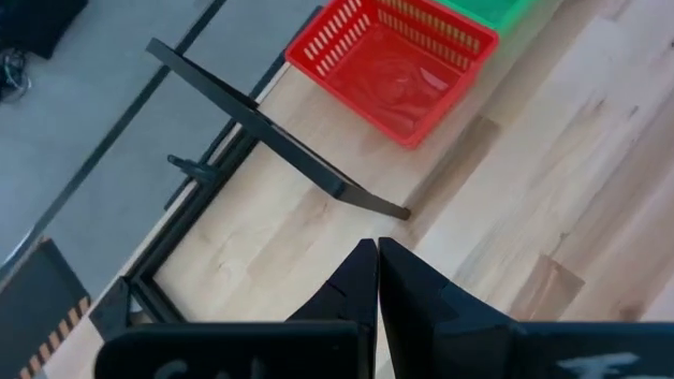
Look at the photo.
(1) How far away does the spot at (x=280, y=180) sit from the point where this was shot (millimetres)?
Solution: Close to 408 millimetres.
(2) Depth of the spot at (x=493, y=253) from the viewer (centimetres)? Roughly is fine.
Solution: Approximately 32 centimetres.
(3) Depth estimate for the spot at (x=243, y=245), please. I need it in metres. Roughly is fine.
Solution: Looks like 0.40 metres.
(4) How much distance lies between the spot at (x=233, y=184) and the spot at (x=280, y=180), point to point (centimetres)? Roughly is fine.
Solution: 6 centimetres or so.
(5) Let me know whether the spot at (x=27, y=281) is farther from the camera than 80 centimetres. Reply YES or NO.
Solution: YES
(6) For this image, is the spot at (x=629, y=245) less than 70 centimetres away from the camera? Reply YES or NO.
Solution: YES
